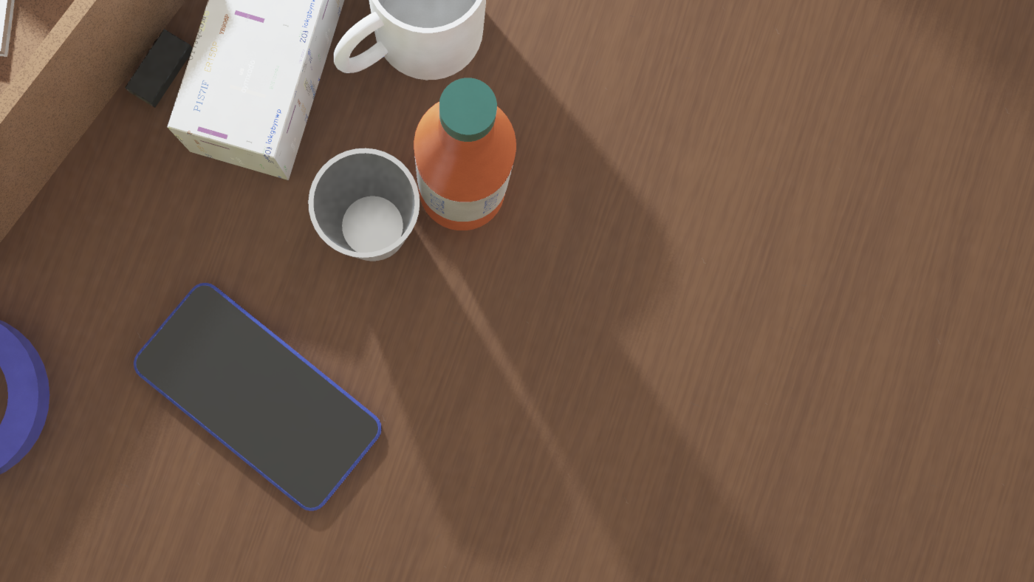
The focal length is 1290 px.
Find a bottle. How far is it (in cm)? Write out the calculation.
Location: (464, 156)
Edge pixels: (414, 153), (515, 153)
Size in the image = 515 - 414 = 101 px
Real size: about 5.8 cm
Distance from the camera = focal length * real size / size in the image = 1290 * 5.8 / 101 = 74.1 cm
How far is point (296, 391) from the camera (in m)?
0.867
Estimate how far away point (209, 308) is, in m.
0.870
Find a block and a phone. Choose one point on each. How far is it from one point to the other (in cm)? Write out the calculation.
Block: at (159, 68), depth: about 87.9 cm
Phone: at (258, 396), depth: about 86.5 cm
Difference in the image plane: about 23.3 cm
Depth difference = 87.9 - 86.5 = 1.4 cm
Distance = sqrt(difference in the image plane^2 + depth difference^2) = sqrt(23.3^2 + 1.4^2) = 23.3 cm
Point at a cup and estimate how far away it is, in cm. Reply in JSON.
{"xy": [364, 204], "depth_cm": 88.7}
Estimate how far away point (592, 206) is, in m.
0.900
